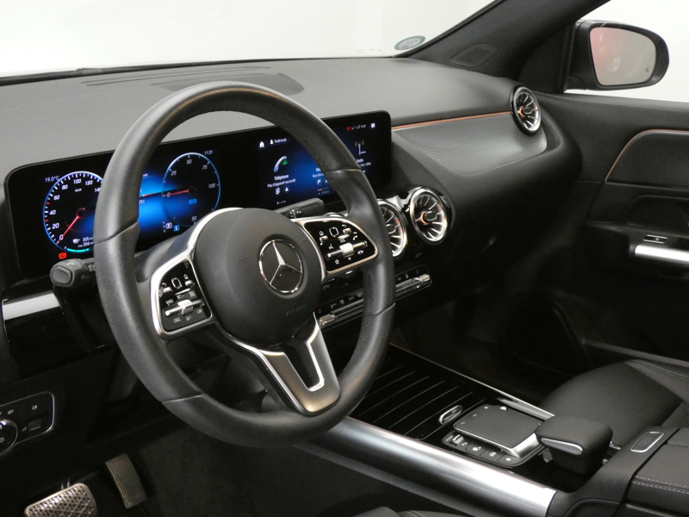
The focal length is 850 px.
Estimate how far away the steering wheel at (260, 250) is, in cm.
88.0
